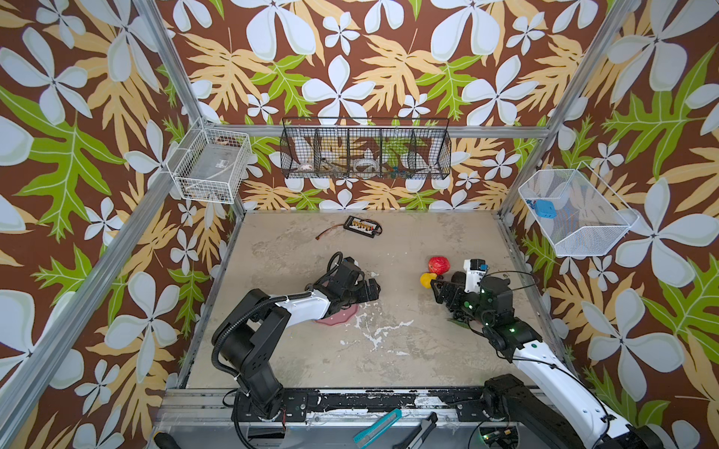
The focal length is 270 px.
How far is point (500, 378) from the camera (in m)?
0.694
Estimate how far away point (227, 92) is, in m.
0.862
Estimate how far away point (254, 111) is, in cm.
90.7
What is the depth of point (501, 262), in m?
1.070
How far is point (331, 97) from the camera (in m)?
0.869
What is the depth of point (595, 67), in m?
0.781
